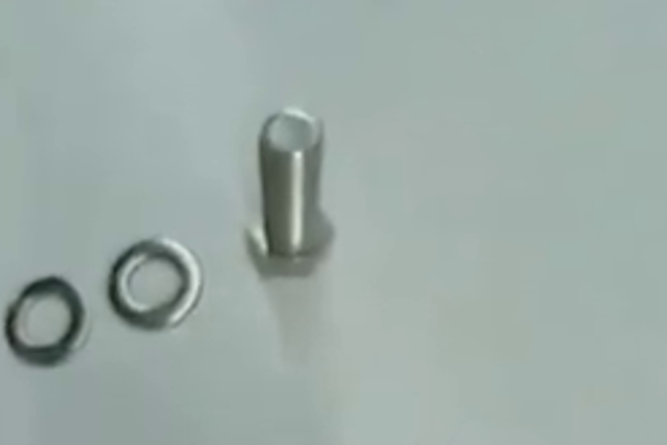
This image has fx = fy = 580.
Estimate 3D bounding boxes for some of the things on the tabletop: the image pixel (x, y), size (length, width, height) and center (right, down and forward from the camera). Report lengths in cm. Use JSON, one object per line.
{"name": "silver metal bolt", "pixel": [294, 231], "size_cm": [2.6, 2.1, 6.8], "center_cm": [-1.4, -0.6, 19.2]}

